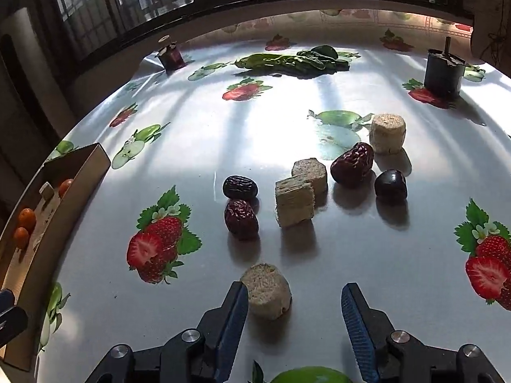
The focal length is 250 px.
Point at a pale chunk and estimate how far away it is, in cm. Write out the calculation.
Pixel: (266, 295)
Opposite edges: (259, 263), (276, 319)
Span in the image = √((276 - 259)² + (319 - 263)²) = 59 px
Actual span ≈ 3.3 cm
Depth = focal length × actual span / span in the image = 250 × 3.3 / 59 = 14.0 cm
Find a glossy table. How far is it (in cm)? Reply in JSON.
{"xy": [378, 250], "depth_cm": 15.8}
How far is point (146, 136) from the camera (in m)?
0.294
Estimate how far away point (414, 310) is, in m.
0.131
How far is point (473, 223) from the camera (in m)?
0.158
